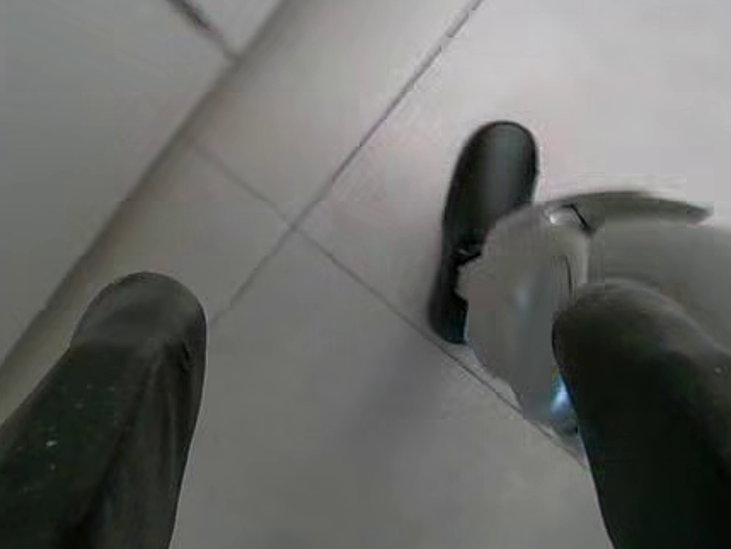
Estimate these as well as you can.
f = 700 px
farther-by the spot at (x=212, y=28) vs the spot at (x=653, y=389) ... 380 mm.
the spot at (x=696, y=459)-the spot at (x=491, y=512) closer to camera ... The spot at (x=696, y=459).
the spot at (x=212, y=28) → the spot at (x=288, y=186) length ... 165 mm.
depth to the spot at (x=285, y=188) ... 592 mm.
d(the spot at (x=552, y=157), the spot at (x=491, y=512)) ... 316 mm.
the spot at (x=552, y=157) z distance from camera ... 593 mm.
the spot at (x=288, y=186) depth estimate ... 591 mm.
